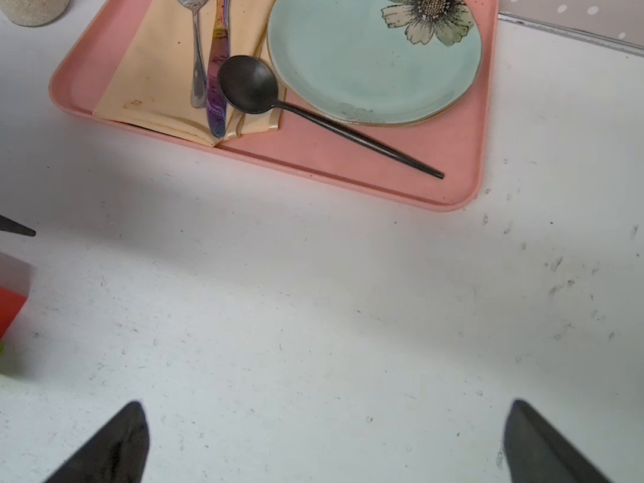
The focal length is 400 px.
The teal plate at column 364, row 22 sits 39.8 centimetres from the camera.
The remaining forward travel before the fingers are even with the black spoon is 28.9 centimetres.
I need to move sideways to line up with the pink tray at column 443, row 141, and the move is 9.7 centimetres to the right.
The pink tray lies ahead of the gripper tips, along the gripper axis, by 26.7 centimetres.
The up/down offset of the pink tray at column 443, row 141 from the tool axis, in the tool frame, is 2.9 centimetres down.
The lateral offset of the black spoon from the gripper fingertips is 7.2 centimetres to the left.
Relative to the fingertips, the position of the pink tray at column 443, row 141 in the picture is higher.
